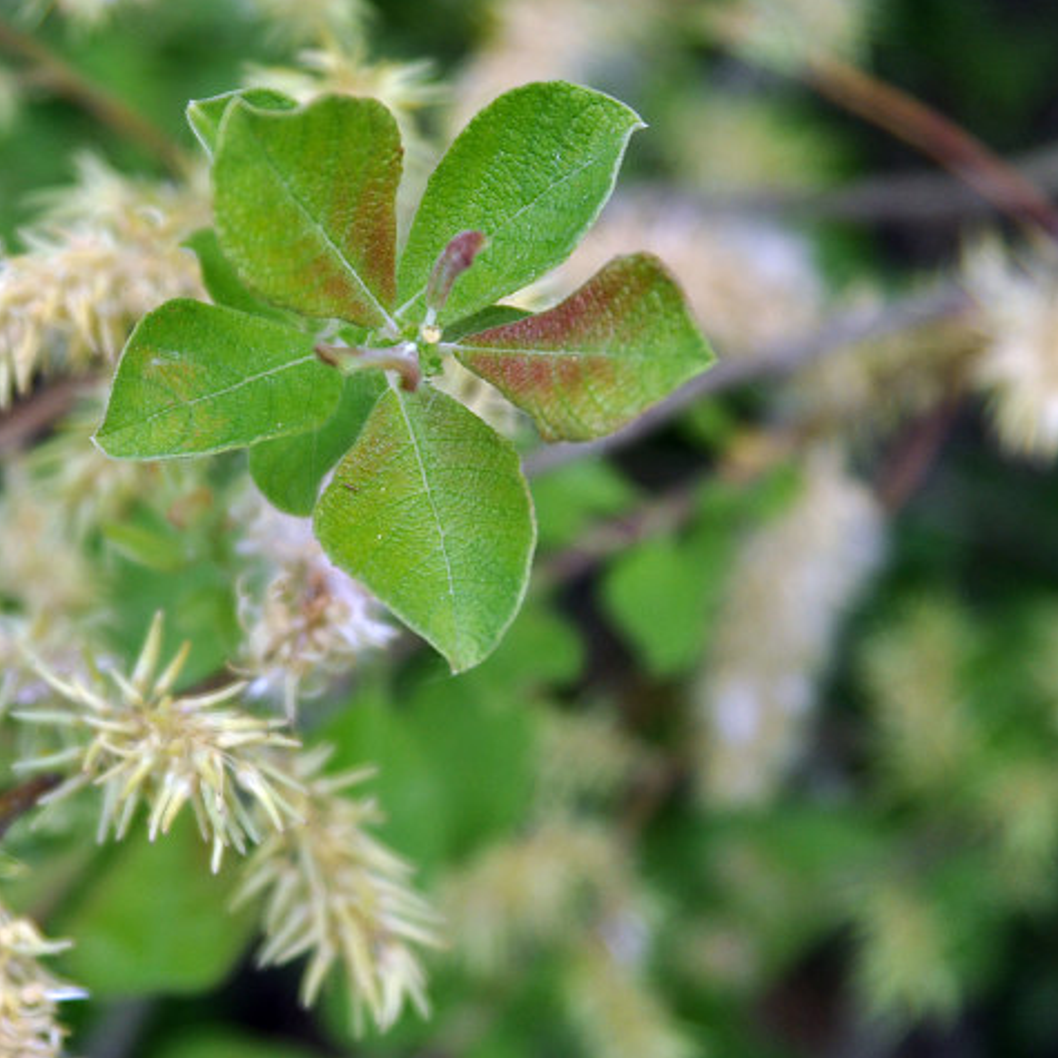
(1) Work out how far the young leaf rosette seen at [395, 328] is from the camera's viewpoint.
Solution: 15.8 cm.
(2) Of the twig seen at [769, 368] and the point at [1034, 758], is the latter farther from the camera? True or false?
Solution: True.
(3) what is distance of the pale yellow flower cluster seen at [785, 631] to the camera
Solution: 25.4 cm.
(4) Depth of the brown branch seen at [943, 145] from the viewer?
Solution: 24.9 cm.
(5) The red-tinged leaf seen at [595, 353] — depth?
Solution: 14.9 cm.
(6) Under 11 cm from the camera, the point at [105, 880]? True or false?
Solution: False.
(7) What is the depth value of the point at [771, 729]?
Solution: 25.9 cm.
